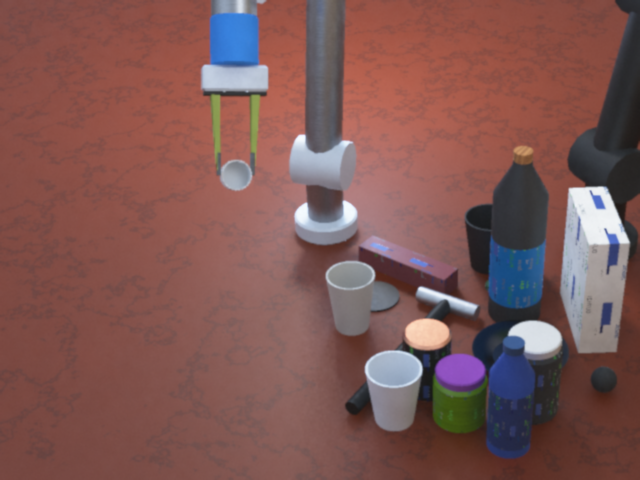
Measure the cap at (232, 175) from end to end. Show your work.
Actual size ≈ 4.7 cm
Endpoints: (220, 175), (251, 175)
Size in the image = 251 - 220 = 31 px
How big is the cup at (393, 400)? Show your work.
Actual size ≈ 11.7 cm
Endpoints: (393, 351), (393, 430)
Size in the image = 430 - 351 = 79 px
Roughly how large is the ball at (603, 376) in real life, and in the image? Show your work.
Actual size ≈ 3.8 cm
Endpoints: (603, 367), (603, 392)
Size in the image = 392 - 367 = 25 px
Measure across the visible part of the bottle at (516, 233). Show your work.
Actual size ≈ 8.5 cm
Endpoints: (491, 233), (545, 235)
Size in the image = √((545 - 491)² + (235 - 233)²) = 54 px
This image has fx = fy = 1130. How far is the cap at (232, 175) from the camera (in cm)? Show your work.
Distance from the camera = focal length · actual size / size in the image = 1130 · 4.7 / 31 = 171.3 cm
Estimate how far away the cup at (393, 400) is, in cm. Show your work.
Distance from the camera = focal length · actual size / size in the image = 1130 · 11.7 / 79 = 167.4 cm
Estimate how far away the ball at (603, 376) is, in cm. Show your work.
Distance from the camera = focal length · actual size / size in the image = 1130 · 3.8 / 25 = 171.8 cm
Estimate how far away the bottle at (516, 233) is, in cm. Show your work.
Distance from the camera = focal length · actual size / size in the image = 1130 · 8.5 / 54 = 177.9 cm
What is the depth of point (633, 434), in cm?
165.3
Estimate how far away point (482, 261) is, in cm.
199.0
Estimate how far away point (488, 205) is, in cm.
201.2
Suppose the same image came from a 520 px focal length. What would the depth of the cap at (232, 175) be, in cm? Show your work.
Distance from the camera = focal length · actual size / size in the image = 520 · 4.7 / 31 = 78.8 cm
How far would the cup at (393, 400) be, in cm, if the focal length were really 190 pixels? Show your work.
Distance from the camera = focal length · actual size / size in the image = 190 · 11.7 / 79 = 28.1 cm
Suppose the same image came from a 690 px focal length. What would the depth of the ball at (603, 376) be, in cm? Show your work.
Distance from the camera = focal length · actual size / size in the image = 690 · 3.8 / 25 = 104.9 cm
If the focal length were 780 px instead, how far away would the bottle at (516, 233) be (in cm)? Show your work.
Distance from the camera = focal length · actual size / size in the image = 780 · 8.5 / 54 = 122.8 cm
